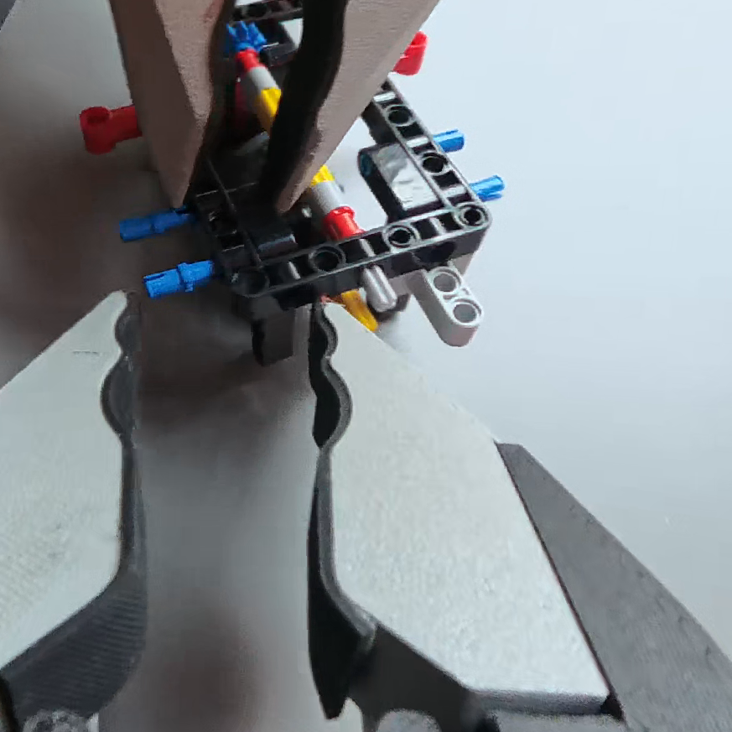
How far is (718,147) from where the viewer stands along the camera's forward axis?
0.22 meters

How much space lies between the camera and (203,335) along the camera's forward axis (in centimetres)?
16.3

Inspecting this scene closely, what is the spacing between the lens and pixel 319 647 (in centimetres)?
7.9

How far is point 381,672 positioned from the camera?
7.0cm

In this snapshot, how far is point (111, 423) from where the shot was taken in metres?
0.09

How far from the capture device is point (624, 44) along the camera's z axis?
8.98 inches

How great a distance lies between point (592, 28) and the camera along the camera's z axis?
0.746ft
